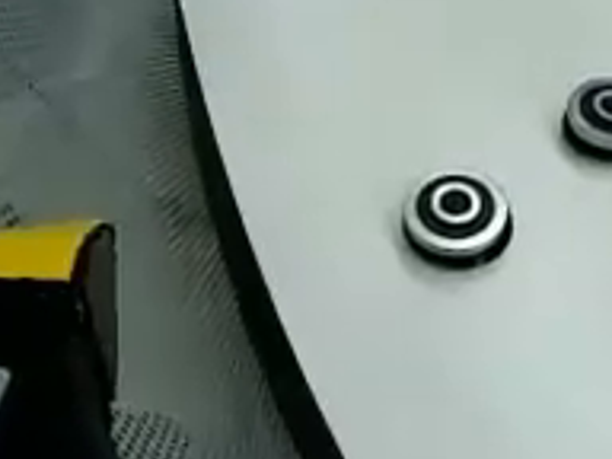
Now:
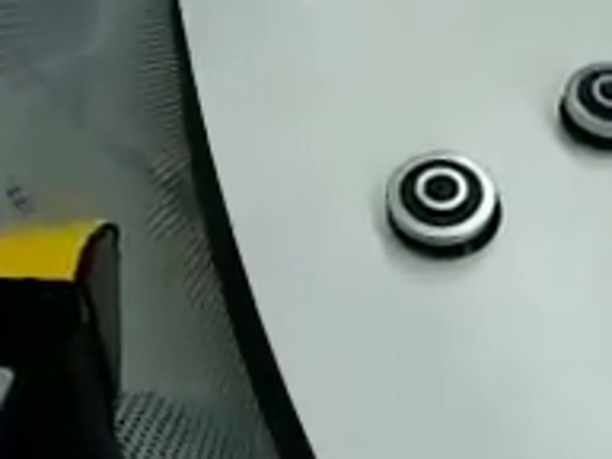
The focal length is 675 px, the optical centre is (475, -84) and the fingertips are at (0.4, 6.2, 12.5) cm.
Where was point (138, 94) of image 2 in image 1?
[140, 112]
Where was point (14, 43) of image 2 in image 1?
[17, 60]
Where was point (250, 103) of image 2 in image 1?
[261, 125]
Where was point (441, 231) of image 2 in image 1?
[455, 243]
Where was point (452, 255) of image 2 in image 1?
[466, 267]
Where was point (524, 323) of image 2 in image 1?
[535, 336]
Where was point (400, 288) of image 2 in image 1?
[417, 301]
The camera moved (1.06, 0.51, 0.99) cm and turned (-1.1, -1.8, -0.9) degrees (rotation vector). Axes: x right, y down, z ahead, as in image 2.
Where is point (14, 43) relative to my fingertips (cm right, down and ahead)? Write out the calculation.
Match in image 1: (17, 60)
Lens distortion: too large to triangulate
Estimated depth ≈ 21.3 cm
Right of the camera ≈ -17.8 cm
Down from the camera ≈ 4.9 cm
From the fingertips = (right, down, depth) - fingertips = (-17.8, 4.9, 21.3) - (0.4, 6.2, 12.5) = (-18.2, -1.3, 8.8) cm
Between the fingers? no
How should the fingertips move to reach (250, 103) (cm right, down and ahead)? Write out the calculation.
Match in image 1: (261, 125)
Lens distortion: significant, but it mostly cancels in the depth
Without the rotation = (261, 125) rotated by (1.1, 1.8, 0.9) degrees = (282, 106)
Shift in x = 282 - 250 = 32 px
Pixels from centre = 282 - 475 = -193 px
Depth = (focal length · move right - pixels from centre · move ahead) / shift = (675 · 1.06 - (-193) · 0.99) / 32 = (715.5 - (-191.07)) / 32 = 906.57 / 32 = 28.3 cm
Right of the camera ≈ -10.1 cm
Down from the camera ≈ 8.4 cm
From the fingertips = (right, down, depth) - fingertips = (-10.1, 8.4, 28.3) - (0.4, 6.2, 12.5) = (-10.5, 2.2, 15.8) cm
Between the fingers? no
